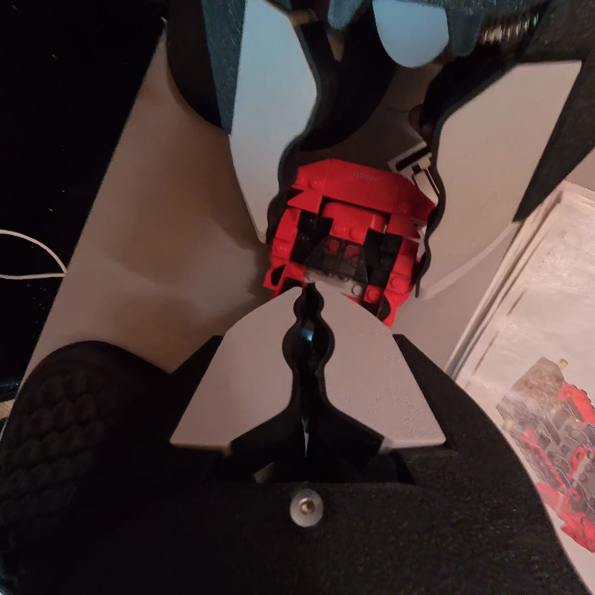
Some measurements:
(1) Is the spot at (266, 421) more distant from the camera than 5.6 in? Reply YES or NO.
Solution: NO
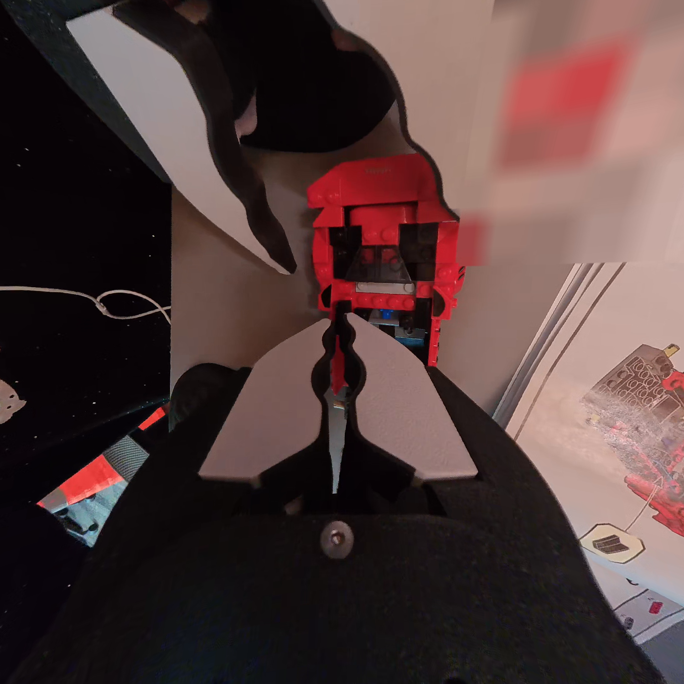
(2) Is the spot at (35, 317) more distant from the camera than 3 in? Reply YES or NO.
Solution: YES
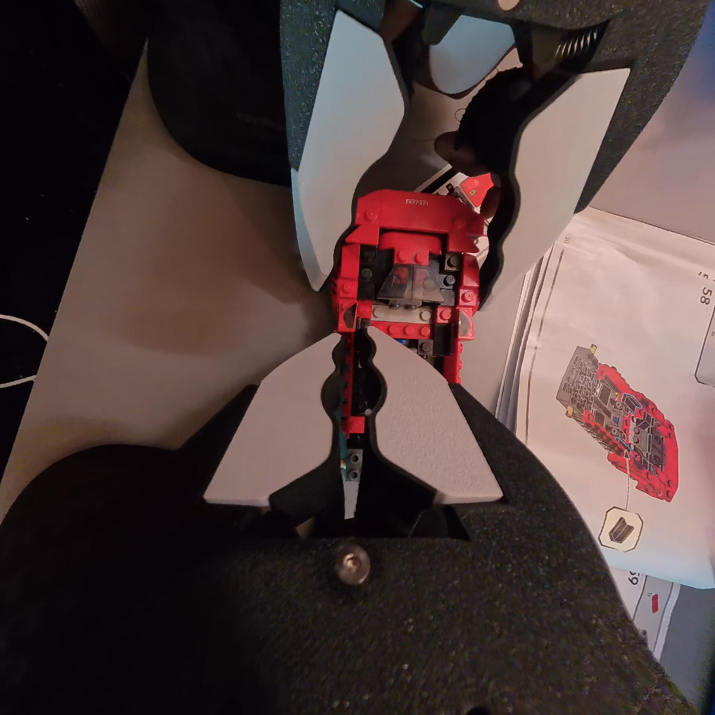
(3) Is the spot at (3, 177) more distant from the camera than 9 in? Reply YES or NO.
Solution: NO
